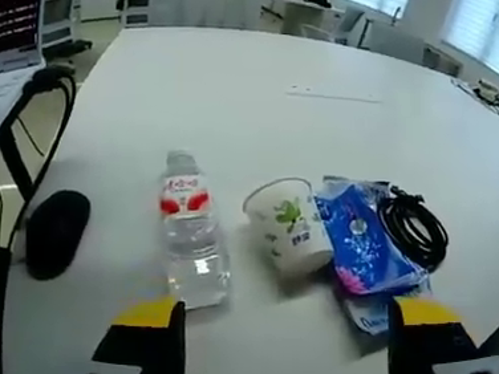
Turn this picture upside down. Is the black mouse then on the right or left of the paper cup?
Right.
If arms enter from the left and right edges of the photo and the nearer arm always does the grasp, should the right arm take the black mouse?
No.
